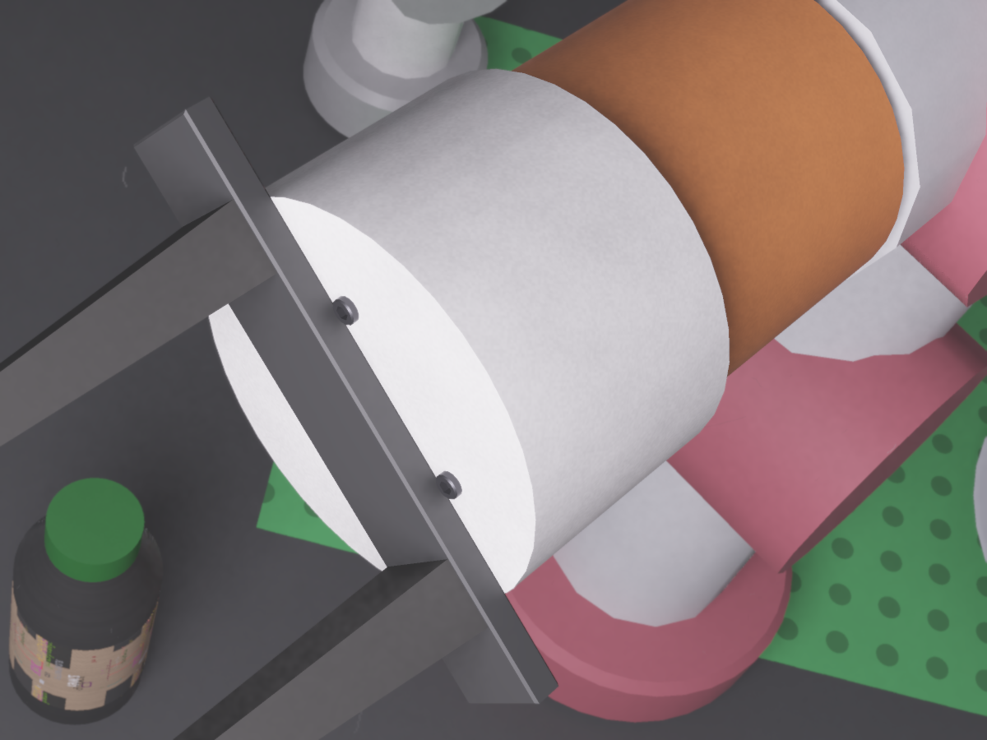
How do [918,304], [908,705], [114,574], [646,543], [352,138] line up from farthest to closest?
[908,705] > [646,543] > [114,574] > [918,304] > [352,138]

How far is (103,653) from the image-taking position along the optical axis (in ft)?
1.956

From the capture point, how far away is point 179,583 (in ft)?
2.251

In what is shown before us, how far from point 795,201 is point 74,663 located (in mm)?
358

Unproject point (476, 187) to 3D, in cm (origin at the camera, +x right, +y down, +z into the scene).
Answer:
(-0.3, -2.9, 29.3)

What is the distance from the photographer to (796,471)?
21.33 inches

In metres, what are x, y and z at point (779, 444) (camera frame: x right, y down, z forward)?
(0.086, 0.022, 0.543)

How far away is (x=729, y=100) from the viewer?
32.4cm

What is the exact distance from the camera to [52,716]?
0.643m

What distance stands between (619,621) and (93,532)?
0.214 m

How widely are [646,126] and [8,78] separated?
0.536 m

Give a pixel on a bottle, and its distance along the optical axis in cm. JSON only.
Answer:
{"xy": [83, 603], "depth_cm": 57.4}

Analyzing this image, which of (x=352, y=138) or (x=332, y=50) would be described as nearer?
(x=352, y=138)

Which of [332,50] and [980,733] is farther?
[332,50]

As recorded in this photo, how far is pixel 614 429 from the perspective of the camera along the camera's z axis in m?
0.298

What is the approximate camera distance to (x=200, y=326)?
74.7 centimetres

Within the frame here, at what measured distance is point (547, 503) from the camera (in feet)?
0.957

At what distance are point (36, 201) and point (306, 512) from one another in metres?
0.179
